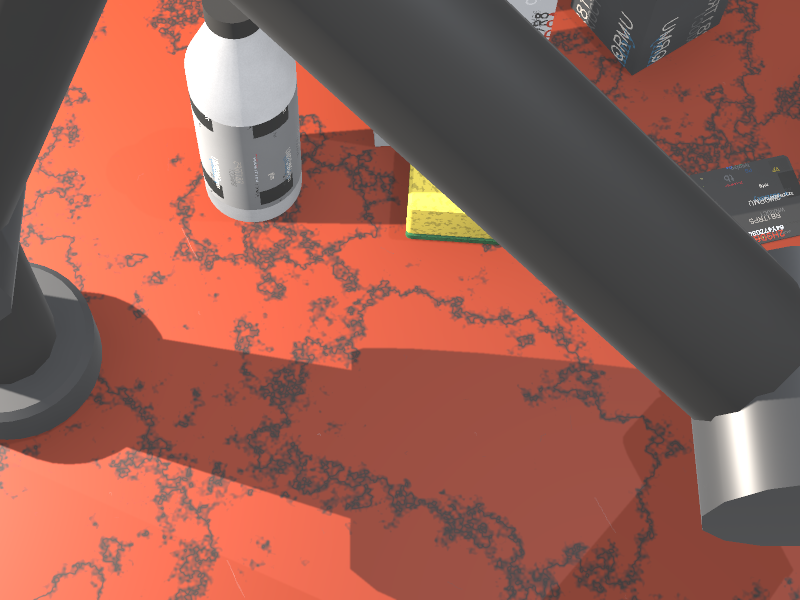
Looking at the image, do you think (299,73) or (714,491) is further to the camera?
(299,73)

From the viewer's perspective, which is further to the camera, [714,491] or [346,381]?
[346,381]

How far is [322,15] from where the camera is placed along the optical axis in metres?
0.40

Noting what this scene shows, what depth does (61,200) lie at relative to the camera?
837 millimetres

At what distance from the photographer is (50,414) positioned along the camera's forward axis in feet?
2.48

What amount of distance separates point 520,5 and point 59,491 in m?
0.36

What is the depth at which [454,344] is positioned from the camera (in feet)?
2.65

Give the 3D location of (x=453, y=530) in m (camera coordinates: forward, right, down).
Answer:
(0.761, 0.029, 0.123)

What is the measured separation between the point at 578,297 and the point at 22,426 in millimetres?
416

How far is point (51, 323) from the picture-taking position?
75.1 cm

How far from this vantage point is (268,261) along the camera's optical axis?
82.5 cm

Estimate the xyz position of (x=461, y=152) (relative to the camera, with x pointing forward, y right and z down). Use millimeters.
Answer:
(410, 18, -43)

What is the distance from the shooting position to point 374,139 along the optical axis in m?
0.86

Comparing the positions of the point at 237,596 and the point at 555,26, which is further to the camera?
the point at 555,26

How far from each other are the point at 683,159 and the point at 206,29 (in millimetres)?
315

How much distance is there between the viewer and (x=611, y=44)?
2.915ft

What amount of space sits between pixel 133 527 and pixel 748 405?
16.27 inches
